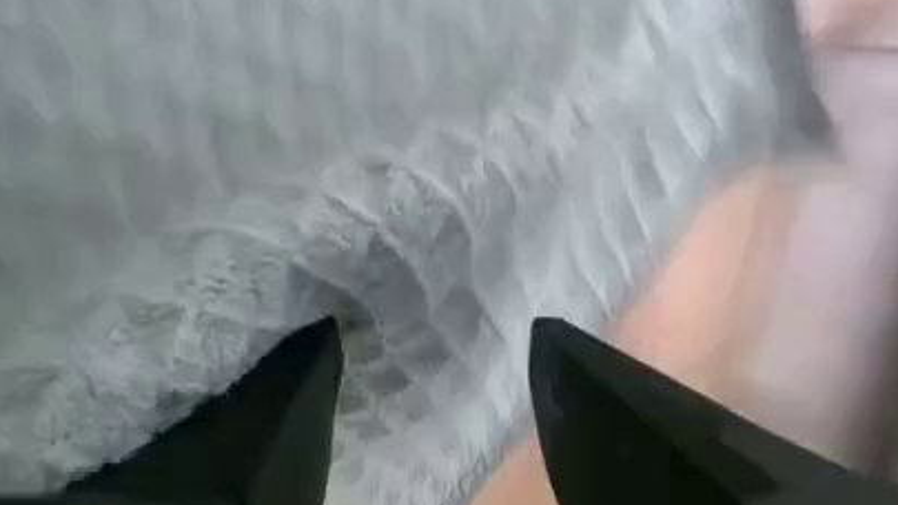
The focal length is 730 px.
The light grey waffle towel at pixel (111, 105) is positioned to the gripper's left.
